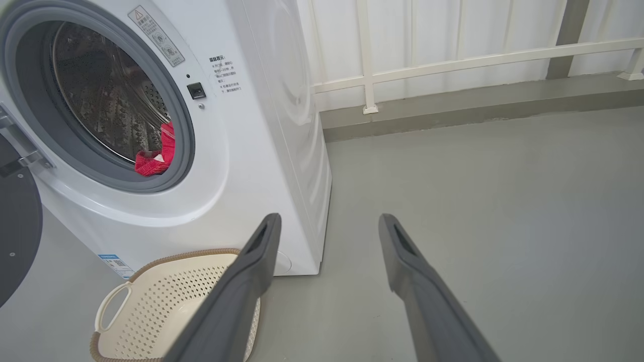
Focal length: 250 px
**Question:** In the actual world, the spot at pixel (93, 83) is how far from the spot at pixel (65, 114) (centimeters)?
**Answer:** around 12.0 cm

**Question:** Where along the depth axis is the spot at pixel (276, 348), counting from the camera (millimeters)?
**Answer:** around 474 mm

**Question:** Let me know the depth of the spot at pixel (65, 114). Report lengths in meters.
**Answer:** around 0.464 m

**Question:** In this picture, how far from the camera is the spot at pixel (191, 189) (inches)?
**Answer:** around 18.8 in

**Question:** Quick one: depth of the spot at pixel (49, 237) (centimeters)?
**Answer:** around 93.7 cm

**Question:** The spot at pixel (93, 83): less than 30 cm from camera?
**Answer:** no

